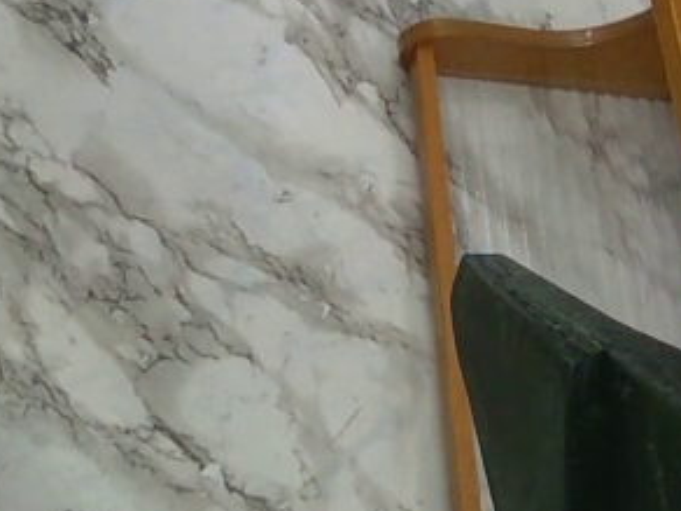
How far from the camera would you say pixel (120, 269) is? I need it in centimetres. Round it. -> Approximately 41 cm.
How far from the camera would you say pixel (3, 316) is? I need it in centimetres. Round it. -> Approximately 39 cm.
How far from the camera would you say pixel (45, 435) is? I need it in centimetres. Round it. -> Approximately 38 cm.
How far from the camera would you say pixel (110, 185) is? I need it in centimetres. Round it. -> Approximately 42 cm.
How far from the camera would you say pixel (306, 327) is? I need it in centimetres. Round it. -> Approximately 43 cm.
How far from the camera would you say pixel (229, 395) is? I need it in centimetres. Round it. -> Approximately 41 cm.
